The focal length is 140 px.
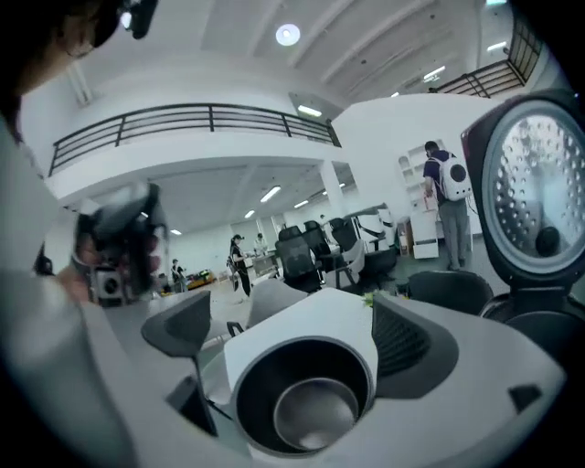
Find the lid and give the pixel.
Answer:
[535, 196]

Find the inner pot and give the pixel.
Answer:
[302, 407]

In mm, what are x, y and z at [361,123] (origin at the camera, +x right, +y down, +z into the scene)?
(1632, -2467, 2522)

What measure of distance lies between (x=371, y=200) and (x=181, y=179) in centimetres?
397.8

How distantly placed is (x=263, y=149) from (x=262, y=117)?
104.6 cm

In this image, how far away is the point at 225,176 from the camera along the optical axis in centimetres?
258.2

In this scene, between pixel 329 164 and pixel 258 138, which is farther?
pixel 329 164

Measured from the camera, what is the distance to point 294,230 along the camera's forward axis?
2023 mm

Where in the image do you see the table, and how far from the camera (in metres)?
(316,314), 0.536 metres

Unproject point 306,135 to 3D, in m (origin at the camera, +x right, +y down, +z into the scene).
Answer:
(0.364, -2.193, 2.825)

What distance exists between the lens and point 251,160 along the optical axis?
2013 mm

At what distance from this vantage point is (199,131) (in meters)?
1.685

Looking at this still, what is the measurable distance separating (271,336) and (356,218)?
2.068 meters

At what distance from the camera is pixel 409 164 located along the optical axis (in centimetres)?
194.3

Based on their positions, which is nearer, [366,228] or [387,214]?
[366,228]

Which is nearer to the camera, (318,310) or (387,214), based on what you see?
(318,310)

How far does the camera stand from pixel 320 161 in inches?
108.94

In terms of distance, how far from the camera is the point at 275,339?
0.441 m

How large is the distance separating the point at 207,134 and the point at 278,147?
1.143m

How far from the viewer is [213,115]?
178.6 cm
